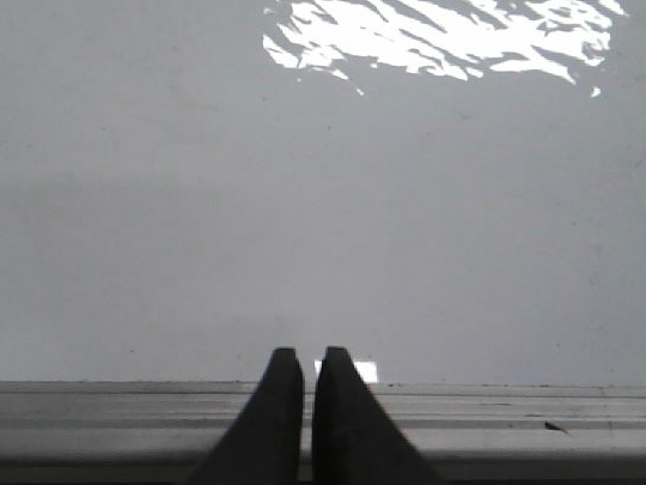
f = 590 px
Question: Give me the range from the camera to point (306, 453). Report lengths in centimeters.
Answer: 10.8 cm.

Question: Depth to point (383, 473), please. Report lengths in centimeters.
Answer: 7.4 cm.

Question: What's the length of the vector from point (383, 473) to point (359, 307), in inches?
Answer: 4.1 in.

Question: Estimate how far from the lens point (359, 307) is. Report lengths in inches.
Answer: 7.0 in.

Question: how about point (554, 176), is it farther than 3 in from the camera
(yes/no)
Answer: Yes.

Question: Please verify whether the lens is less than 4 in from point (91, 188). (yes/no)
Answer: No.

